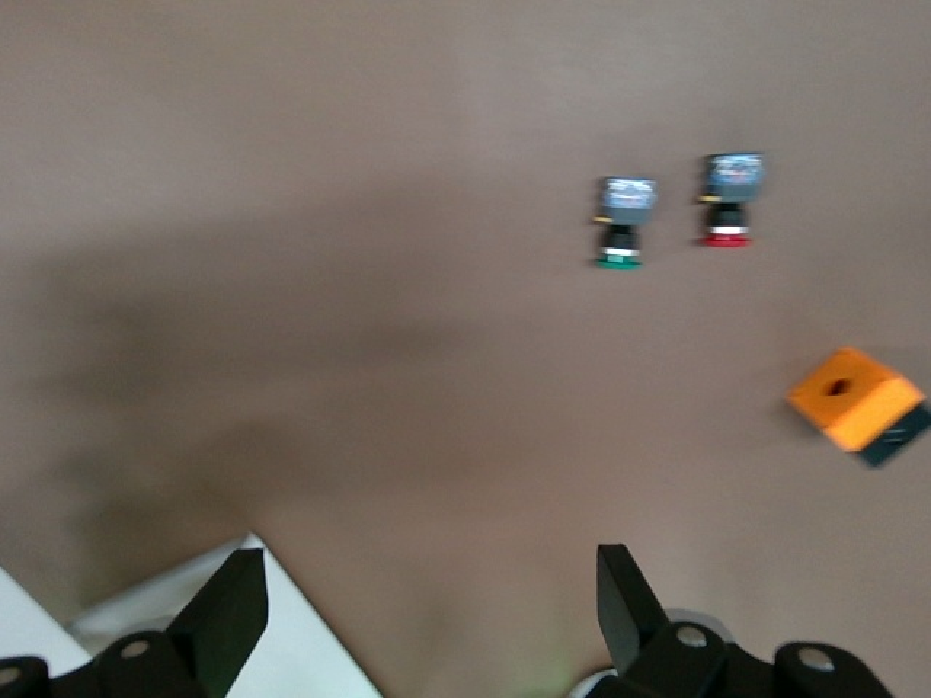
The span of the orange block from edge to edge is 7.6 centimetres.
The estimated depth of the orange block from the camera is 48.6 centimetres.
